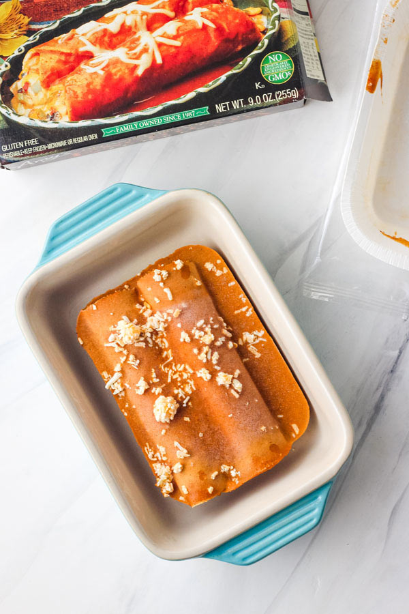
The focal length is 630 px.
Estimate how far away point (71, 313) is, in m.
0.428
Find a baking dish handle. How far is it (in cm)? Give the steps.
Location: (95, 217)
Edges: (36, 267), (163, 190)
Apparent size = sqrt((163 - 36)^2 + (267 - 190)^2) = 149 px
True size: about 9.5 cm
Depth = focal length * true size / apparent size = 630 * 9.5 / 149 = 40.2 cm
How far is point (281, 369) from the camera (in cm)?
39.8
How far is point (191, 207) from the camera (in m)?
0.404
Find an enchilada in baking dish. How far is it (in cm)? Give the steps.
Location: (193, 374)
Edges: (140, 274), (249, 479)
Apparent size = sqrt((249 - 140)^2 + (479 - 274)^2) = 232 px
True size: about 14.6 cm
Depth = focal length * true size / apparent size = 630 * 14.6 / 232 = 39.6 cm
